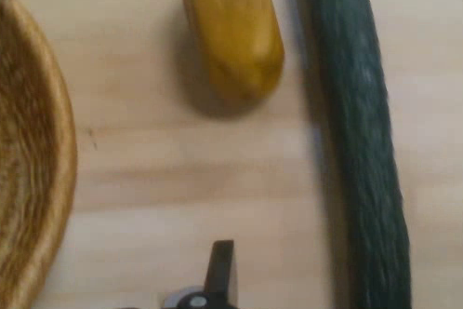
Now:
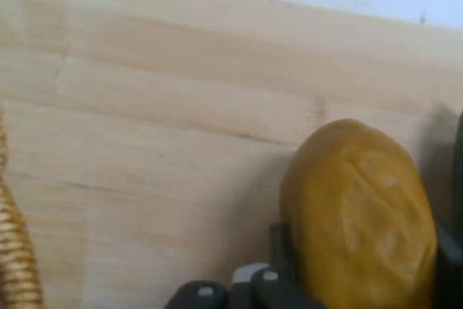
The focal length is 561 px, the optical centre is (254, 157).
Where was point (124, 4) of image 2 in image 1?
out of view
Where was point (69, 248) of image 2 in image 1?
[64, 77]
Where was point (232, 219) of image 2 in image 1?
[167, 39]
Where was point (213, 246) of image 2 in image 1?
[158, 58]
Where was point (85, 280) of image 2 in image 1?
[80, 93]
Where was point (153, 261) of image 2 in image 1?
[121, 74]
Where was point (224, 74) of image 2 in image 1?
out of view
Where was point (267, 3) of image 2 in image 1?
out of view
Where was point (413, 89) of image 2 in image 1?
out of view
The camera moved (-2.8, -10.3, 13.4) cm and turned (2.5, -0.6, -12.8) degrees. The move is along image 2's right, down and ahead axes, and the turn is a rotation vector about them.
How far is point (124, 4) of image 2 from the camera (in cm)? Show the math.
Match in image 1: out of view, so can't triangulate
Depth by eye ≈ 27.9 cm
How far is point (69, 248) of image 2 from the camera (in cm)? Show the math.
Match in image 1: (64, 77)
Lens distortion: small
With the camera's turn undone = (64, 77) rotated by (-2.5, 0.6, 12.8) degrees = (91, 63)
Shift in y = 63 - 248 = -185 px
Pixels from centre = 63 - 157 = -94 px
Depth = (focal length · move down - pixels from centre · move ahead) / shift = (561 · (-10.3) - (-94) · 13.4) / (-185) = (-5778.3 - (-1259.6)) / (-185) = -4518.7 / (-185) = 24.4 cm
